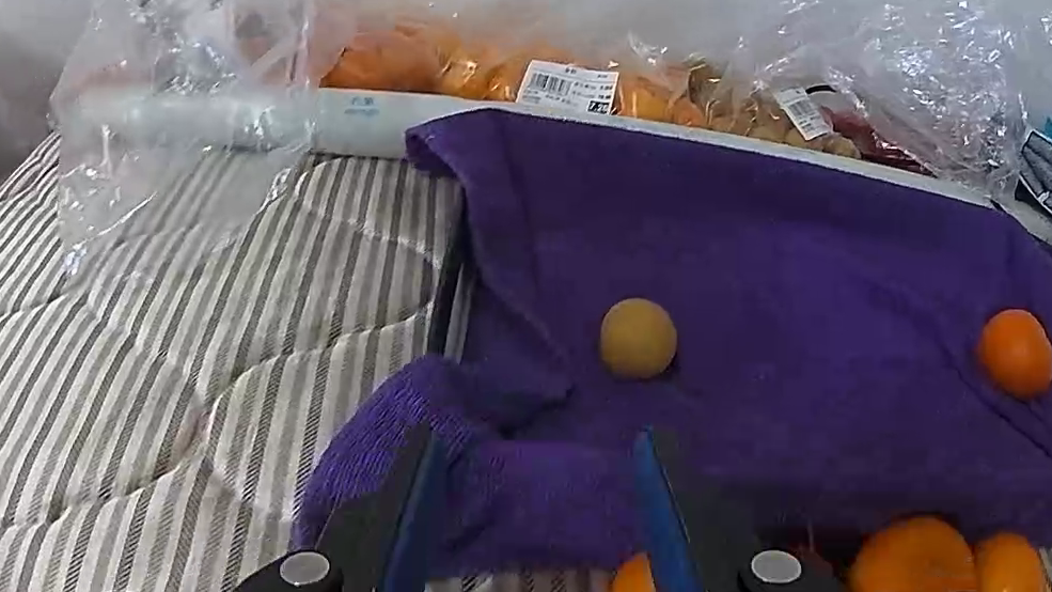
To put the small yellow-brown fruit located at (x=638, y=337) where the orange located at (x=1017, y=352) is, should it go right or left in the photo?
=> right
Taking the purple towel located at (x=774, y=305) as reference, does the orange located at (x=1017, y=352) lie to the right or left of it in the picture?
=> right
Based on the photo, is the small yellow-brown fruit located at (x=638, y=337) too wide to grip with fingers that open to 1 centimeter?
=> yep
